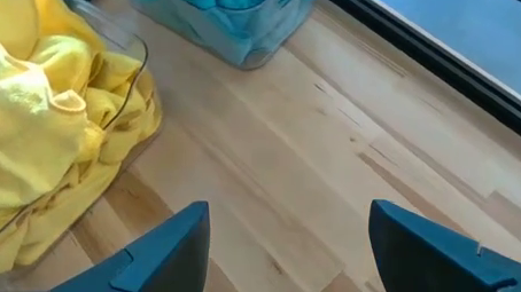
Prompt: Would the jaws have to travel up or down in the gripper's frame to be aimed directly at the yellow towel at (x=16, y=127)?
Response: down

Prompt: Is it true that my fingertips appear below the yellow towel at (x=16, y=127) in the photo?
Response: yes

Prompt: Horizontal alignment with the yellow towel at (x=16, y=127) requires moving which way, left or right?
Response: left

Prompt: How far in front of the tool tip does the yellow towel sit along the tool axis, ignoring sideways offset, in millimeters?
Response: about 174 mm

